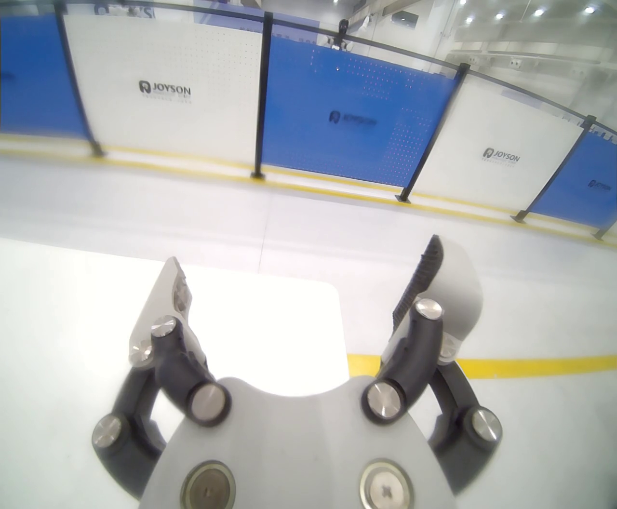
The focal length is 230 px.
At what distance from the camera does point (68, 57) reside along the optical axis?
151.9 cm

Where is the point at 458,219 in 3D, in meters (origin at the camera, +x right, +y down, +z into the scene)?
(1.434, -0.220, 2.100)

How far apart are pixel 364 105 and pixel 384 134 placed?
29.4 centimetres

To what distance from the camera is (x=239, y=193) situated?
1826 millimetres

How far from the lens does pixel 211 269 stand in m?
0.471

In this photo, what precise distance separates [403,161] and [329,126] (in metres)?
0.753

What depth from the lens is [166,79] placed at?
165.8 centimetres

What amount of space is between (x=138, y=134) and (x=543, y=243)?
12.505 ft

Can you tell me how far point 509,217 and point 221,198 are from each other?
2.902m

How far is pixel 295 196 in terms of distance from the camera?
1.911 metres

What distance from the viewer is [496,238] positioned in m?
1.975

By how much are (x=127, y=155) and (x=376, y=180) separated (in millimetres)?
2257

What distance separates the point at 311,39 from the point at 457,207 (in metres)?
1.982

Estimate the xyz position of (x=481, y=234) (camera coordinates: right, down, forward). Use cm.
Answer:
(157.2, -7.7, 198.4)

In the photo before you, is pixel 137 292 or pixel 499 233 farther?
pixel 499 233

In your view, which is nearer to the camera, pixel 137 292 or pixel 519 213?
pixel 137 292

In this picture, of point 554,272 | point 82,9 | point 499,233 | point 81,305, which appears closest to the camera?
point 81,305

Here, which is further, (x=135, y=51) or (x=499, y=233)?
(x=499, y=233)

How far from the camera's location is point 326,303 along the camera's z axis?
0.454 m

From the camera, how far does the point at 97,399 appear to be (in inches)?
10.95

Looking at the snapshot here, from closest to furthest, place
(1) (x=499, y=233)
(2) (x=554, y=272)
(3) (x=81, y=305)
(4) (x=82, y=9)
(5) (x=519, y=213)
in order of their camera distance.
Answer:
1. (3) (x=81, y=305)
2. (4) (x=82, y=9)
3. (2) (x=554, y=272)
4. (1) (x=499, y=233)
5. (5) (x=519, y=213)

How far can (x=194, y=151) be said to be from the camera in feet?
6.624

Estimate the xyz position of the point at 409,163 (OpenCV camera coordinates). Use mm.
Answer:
(967, -732, 2087)
